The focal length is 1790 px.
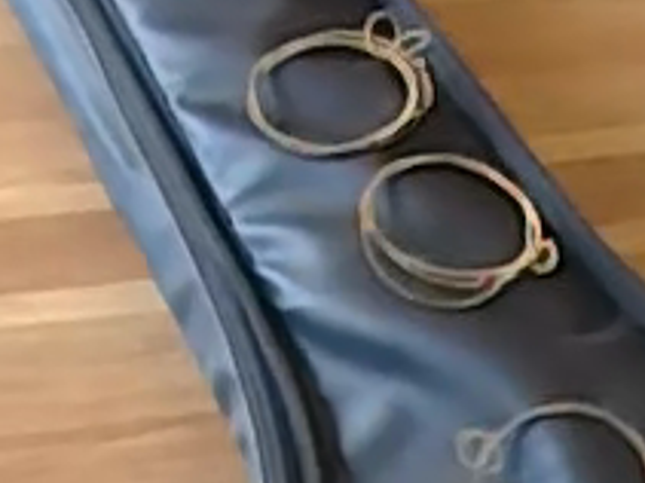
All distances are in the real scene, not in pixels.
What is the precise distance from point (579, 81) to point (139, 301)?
0.782 feet

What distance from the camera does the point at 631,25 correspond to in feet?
2.784

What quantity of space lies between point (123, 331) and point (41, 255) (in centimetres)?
5.0

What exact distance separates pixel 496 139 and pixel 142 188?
137mm

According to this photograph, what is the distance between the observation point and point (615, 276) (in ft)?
1.965

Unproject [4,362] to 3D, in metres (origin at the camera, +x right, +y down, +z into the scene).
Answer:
(-0.125, 0.048, 0.707)

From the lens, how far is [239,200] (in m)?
0.626

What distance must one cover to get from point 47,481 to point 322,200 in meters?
0.161

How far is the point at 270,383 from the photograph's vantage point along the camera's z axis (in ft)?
1.972

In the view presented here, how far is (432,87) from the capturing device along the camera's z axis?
25.66 inches

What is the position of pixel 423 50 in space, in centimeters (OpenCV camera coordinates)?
(3.7, -7.1, 66.7)

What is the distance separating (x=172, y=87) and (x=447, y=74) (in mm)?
102

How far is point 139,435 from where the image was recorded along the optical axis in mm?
688

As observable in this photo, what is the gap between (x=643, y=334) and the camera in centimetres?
58.7

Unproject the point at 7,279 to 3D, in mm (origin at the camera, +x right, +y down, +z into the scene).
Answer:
(-128, 16, 728)

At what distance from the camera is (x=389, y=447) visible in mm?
564

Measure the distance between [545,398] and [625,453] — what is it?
0.112 ft

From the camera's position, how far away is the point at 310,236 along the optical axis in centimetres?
60.7
